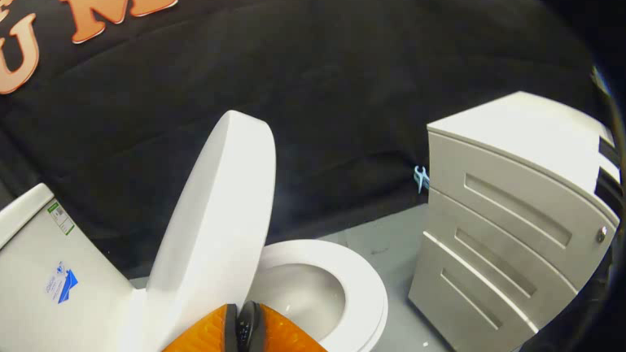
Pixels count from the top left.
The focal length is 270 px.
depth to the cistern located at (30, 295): 0.163 m
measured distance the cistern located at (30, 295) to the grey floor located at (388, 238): 1.230 m
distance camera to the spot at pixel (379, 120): 1.169 m
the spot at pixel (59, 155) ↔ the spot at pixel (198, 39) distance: 0.760 m
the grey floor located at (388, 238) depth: 1.153 m
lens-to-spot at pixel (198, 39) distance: 0.764 m
